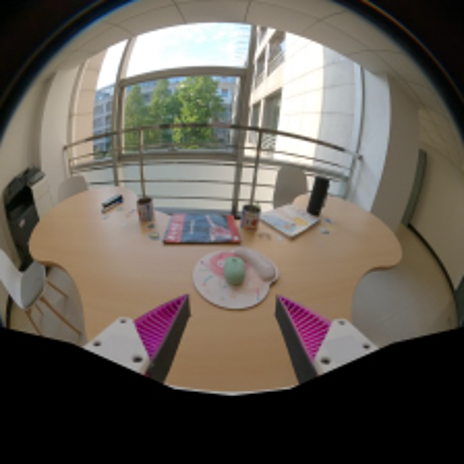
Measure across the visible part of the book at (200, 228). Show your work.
Physical span ≈ 27.8 cm
Endpoints: (166, 228), (237, 228)
Span in the image = 237 - 166 = 71 px
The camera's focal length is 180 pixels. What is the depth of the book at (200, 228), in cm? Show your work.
Depth = focal length × physical span / span in the image = 180 × 27.8 / 71 = 70.5 cm
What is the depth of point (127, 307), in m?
0.375
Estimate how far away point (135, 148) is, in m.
1.775
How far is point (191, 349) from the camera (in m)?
0.318
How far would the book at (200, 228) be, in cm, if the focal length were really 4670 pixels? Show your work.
Depth = focal length × physical span / span in the image = 4670 × 27.8 / 71 = 1828.5 cm
